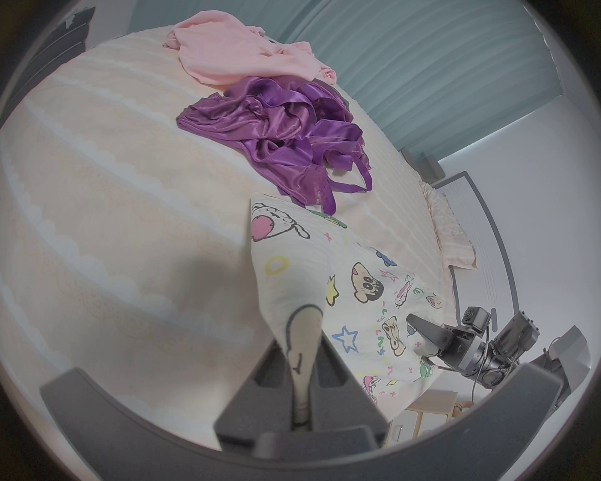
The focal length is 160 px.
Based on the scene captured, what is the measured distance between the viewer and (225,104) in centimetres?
13.4

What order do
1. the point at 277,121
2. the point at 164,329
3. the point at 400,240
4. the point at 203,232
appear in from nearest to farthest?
the point at 164,329 < the point at 203,232 < the point at 277,121 < the point at 400,240

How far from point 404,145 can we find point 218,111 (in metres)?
1.81

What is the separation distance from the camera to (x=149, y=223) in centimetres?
9.3

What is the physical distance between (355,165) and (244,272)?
328 mm

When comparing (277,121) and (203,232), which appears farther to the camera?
(277,121)

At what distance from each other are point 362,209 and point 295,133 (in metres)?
0.18

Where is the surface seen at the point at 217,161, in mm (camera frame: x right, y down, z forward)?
(-82, -79, 142)

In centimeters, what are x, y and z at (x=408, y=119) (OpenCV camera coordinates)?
(94.5, -105.2, 103.4)

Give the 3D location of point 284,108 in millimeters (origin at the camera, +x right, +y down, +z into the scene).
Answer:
(-18, -155, 158)

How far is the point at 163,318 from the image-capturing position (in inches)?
3.20

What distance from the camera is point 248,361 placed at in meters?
0.10

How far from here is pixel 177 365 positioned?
74 mm

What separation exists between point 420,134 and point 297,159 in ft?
5.74

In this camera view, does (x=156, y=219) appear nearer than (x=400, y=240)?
Yes

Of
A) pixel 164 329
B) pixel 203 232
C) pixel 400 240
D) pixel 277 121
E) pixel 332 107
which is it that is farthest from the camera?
pixel 400 240

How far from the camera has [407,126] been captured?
1.10 meters

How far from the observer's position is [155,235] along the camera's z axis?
0.09 meters

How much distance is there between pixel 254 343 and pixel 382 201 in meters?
0.39

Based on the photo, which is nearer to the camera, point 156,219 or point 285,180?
point 156,219

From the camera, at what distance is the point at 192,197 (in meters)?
0.12

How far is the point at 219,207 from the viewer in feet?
0.43

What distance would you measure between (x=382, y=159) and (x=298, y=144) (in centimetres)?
51.1
